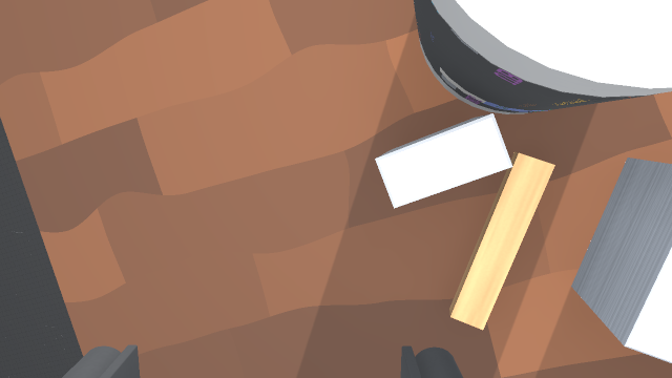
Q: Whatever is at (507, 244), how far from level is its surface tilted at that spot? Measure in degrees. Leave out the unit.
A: 0
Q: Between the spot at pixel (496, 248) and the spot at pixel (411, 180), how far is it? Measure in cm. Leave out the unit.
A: 6.0
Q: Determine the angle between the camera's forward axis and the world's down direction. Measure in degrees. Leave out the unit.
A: 15
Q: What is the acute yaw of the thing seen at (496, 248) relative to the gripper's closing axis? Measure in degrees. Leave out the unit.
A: 72
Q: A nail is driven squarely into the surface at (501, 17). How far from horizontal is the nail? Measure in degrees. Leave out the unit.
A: 35
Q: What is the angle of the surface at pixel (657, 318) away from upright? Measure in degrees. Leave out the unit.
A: 90
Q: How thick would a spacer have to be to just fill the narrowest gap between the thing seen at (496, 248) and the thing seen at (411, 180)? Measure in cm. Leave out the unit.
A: 0.8
